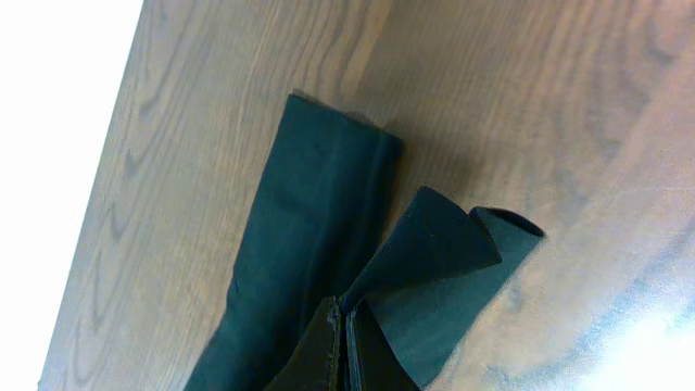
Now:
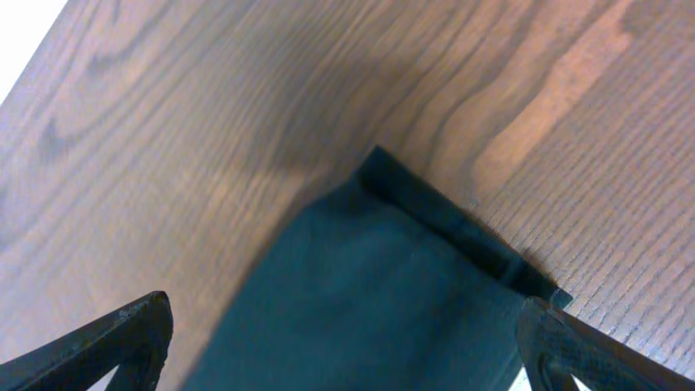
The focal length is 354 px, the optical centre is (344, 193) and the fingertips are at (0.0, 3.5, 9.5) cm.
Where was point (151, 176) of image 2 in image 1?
[184, 163]
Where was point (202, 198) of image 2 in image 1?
[211, 164]
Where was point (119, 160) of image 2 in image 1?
[166, 160]
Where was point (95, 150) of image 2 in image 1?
[153, 159]
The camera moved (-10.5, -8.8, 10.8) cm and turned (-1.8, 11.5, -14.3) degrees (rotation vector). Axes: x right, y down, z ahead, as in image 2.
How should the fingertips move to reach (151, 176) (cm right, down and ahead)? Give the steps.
Match in image 1: (184, 163)
Lens distortion: small
With the camera's turn undone = (184, 163) rotated by (1.8, -11.5, 14.3) degrees = (104, 94)
Shift in y = 94 − 176 = -82 px
Pixels from centre = 94 − 193 = -99 px
Depth = (focal length × move down − pixels from centre × move ahead) / shift = (354 × (-8.8) − (-99) × 10.8) / (-82) = (-3115.2 − (-1069.2)) / (-82) = -2046 / (-82) = 25.0 cm
Right of the camera = (x − centre x) × depth / focal length = (151 − 344) × 25.0 / 354 = -13.6 cm
Down from the camera = (y − centre y) × depth / focal length = (176 − 193) × 25.0 / 354 = -1.2 cm
From the fingertips = (right, down, depth) − fingertips = (-13.6, -1.2, 25.0) − (0.0, 3.5, 9.5) = (-13.6, -4.7, 15.5) cm
Between the fingers? no
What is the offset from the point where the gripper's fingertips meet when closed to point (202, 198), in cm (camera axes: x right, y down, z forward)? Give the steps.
Match in image 1: (211, 164)
Lens distortion: small
With the camera's turn undone = (211, 164) rotated by (1.8, -11.5, 14.3) degrees = (136, 104)
Shift in y = 104 − 198 = -94 px
Pixels from centre = 104 − 193 = -89 px
Depth = (focal length × move down − pixels from centre × move ahead) / shift = (354 × (-8.8) − (-89) × 10.8) / (-94) = (-3115.2 − (-961.2)) / (-94) = -2154 / (-94) = 22.9 cm
Right of the camera = (x − centre x) × depth / focal length = (202 − 344) × 22.9 / 354 = -9.2 cm
Down from the camera = (y − centre y) × depth / focal length = (198 − 193) × 22.9 / 354 = 0.3 cm
From the fingertips = (right, down, depth) − fingertips = (-9.2, 0.3, 22.9) − (0.0, 3.5, 9.5) = (-9.2, -3.2, 13.4) cm
Between the fingers? no
